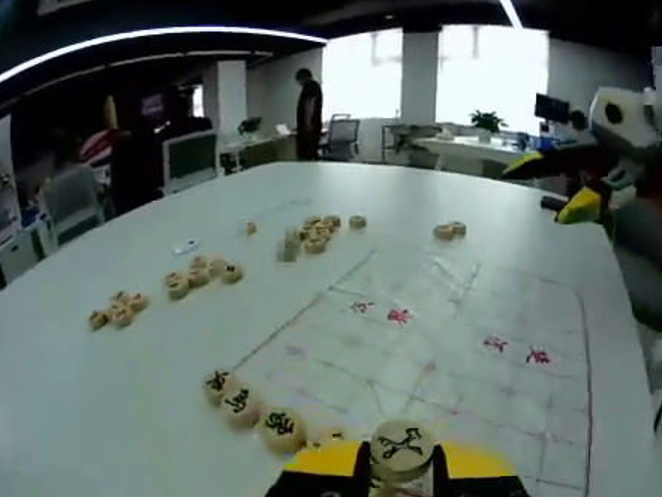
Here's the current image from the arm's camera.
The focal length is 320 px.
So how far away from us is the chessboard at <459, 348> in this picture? approximately 21.6 centimeters
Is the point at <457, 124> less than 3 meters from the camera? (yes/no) no
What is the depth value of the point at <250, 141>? approximately 422.9 centimeters
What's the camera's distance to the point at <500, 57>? approximately 357.5 centimeters
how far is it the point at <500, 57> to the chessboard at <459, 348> approximately 503.2 centimeters
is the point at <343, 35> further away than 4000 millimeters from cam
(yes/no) yes
